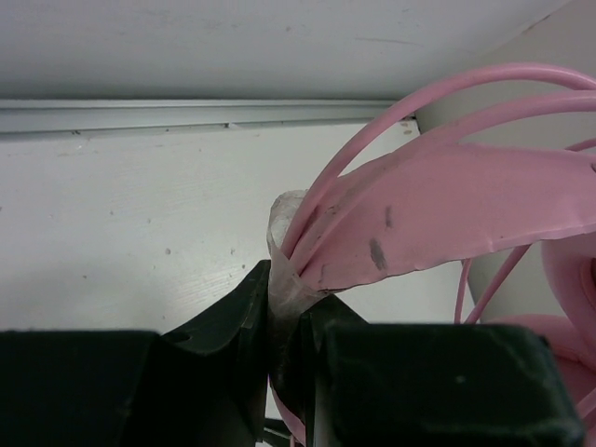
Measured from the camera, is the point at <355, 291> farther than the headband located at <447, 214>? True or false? True.
